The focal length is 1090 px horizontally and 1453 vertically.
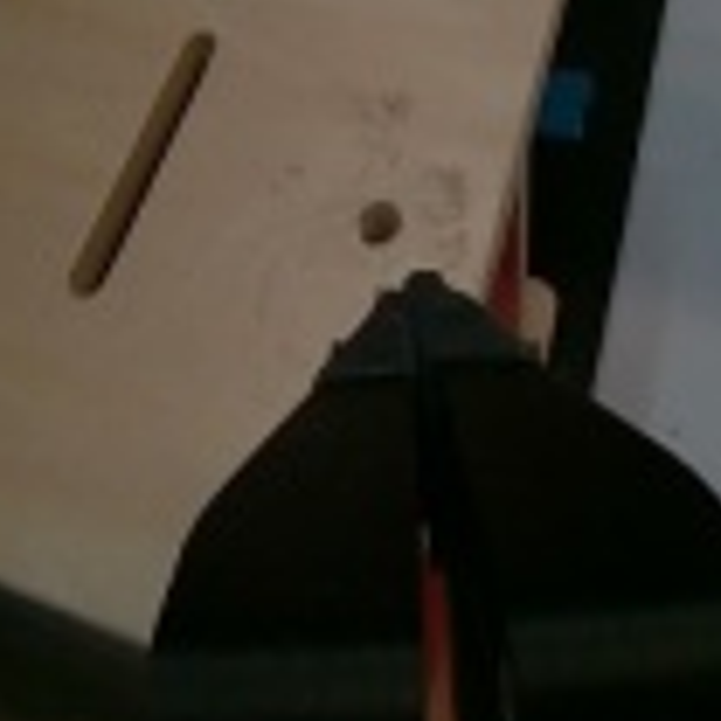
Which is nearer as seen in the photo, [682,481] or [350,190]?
[682,481]

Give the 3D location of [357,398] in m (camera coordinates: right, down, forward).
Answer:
(0.000, 0.003, 0.110)

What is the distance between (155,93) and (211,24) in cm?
1.9

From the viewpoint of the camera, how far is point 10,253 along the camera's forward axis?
0.216m

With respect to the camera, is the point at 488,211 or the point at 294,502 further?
the point at 488,211

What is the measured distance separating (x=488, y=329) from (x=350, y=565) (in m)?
0.045

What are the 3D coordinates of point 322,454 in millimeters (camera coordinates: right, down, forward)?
(-3, 6, 99)

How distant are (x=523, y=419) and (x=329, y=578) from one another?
0.098 ft

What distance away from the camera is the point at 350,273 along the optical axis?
0.203 m

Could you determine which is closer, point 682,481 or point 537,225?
point 682,481

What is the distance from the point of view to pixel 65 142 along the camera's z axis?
0.228 metres

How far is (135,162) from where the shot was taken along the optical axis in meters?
0.223

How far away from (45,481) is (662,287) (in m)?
0.193

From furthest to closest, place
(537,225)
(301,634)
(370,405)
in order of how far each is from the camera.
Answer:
(537,225)
(370,405)
(301,634)

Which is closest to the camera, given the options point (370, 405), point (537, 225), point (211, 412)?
point (370, 405)

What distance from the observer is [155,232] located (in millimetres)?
213

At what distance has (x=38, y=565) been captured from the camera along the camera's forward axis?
18.4 cm

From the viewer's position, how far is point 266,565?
0.274 ft

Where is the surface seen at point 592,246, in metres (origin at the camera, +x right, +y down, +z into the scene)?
(0.070, -0.026, 0.327)

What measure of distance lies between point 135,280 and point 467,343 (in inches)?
4.04

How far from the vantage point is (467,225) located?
0.206 metres

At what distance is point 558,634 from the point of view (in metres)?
0.081

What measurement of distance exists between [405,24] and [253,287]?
60 mm
